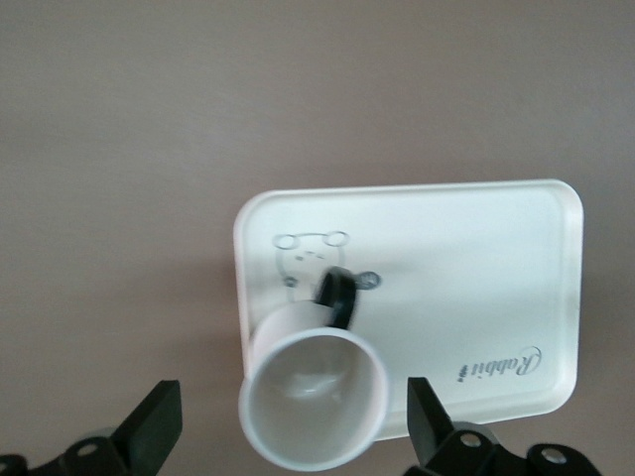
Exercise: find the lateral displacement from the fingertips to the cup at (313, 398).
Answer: Right 4 mm
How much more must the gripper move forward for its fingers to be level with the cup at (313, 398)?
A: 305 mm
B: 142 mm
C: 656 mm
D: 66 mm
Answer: B
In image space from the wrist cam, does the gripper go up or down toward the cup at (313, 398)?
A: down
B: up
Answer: A
